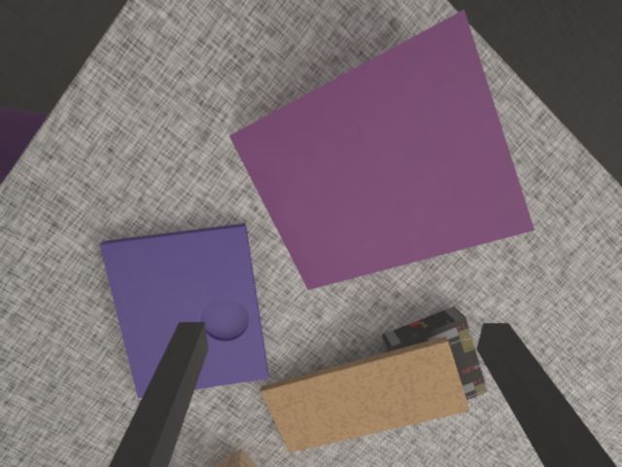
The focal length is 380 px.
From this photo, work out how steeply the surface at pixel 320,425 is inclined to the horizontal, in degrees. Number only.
11

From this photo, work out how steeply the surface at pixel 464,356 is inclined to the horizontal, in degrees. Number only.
0

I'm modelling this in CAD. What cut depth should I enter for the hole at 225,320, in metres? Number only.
0.005

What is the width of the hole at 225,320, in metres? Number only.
0.037

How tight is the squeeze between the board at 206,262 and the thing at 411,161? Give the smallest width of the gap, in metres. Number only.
0.019

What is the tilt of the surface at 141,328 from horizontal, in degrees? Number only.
0

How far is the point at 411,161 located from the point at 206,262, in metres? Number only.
0.164

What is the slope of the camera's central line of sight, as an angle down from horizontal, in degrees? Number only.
76

